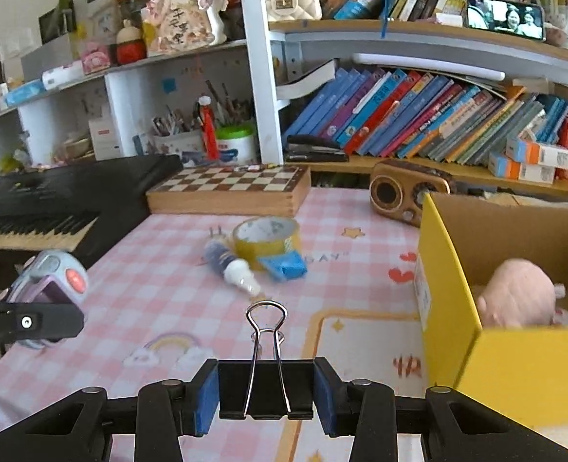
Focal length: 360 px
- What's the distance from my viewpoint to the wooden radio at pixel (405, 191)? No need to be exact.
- 0.53 m
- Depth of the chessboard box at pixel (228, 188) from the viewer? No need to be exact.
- 0.62 m
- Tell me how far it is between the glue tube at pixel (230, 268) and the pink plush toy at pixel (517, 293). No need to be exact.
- 0.31 m
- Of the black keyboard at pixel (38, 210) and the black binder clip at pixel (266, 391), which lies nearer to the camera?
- the black binder clip
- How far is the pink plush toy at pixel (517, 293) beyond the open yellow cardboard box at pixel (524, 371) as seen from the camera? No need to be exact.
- 0.09 m
